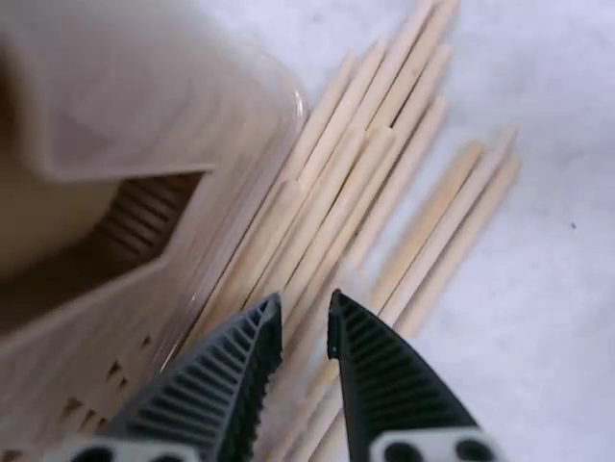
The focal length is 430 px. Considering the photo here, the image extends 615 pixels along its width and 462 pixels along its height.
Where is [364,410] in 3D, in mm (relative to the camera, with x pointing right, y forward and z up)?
(11, 88, -36)

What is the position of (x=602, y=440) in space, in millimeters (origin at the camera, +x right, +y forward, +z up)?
(97, 142, -69)

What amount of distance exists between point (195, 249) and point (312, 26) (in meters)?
0.079

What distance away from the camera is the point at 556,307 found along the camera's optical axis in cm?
13.9

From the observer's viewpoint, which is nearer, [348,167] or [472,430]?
[472,430]

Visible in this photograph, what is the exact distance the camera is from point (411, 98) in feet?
0.432

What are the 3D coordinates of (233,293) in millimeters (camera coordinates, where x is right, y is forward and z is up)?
(-26, 147, -21)

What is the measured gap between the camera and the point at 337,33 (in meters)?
0.136

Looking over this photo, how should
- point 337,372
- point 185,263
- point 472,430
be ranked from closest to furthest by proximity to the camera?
1. point 472,430
2. point 185,263
3. point 337,372

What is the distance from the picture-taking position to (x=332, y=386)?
0.497 ft

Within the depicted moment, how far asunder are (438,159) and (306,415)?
0.099 metres

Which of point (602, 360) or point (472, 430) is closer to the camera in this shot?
point (472, 430)

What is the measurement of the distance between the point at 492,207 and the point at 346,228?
1.81 inches

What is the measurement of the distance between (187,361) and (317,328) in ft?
0.195

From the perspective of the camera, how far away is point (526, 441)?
0.480 feet

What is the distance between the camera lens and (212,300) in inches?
5.85

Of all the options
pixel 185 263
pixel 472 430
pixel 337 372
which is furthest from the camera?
pixel 337 372

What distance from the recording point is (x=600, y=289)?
0.136 meters

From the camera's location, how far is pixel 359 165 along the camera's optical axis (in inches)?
5.29

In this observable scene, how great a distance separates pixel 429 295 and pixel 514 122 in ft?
0.196

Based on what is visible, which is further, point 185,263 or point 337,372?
point 337,372

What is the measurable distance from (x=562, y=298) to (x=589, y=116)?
5.6 centimetres

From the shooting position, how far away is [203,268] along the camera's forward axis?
135 mm
